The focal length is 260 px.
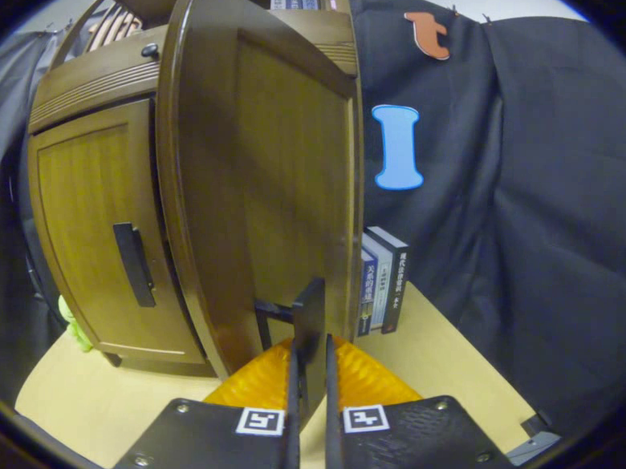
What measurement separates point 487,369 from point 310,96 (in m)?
0.34

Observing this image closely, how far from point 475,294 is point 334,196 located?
1.609 feet

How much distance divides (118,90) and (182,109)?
0.388ft

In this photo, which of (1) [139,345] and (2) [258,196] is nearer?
(2) [258,196]

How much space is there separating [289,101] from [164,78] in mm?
69

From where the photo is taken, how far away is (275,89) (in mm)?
110

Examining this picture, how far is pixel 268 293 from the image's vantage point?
12.9cm

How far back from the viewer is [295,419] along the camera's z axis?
6.7 cm

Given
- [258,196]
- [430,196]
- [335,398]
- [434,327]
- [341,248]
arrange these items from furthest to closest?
[430,196] → [434,327] → [341,248] → [258,196] → [335,398]

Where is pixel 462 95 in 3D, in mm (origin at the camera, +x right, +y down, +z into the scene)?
(284, -295, 359)

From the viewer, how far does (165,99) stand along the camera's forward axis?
0.227 feet

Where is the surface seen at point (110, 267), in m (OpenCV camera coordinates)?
(-0.167, 0.031, 0.164)

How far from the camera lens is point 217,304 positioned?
10.4cm

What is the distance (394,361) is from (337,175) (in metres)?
0.24

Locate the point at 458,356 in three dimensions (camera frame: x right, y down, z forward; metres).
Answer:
(0.176, 0.166, 0.242)

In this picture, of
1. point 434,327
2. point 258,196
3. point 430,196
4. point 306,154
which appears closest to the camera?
point 258,196

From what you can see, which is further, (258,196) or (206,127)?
(258,196)

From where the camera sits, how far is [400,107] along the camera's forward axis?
0.36 meters

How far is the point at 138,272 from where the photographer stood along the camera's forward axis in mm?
158

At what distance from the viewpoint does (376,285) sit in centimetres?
29.3

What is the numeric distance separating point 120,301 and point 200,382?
5.31 inches

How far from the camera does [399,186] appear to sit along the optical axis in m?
0.40
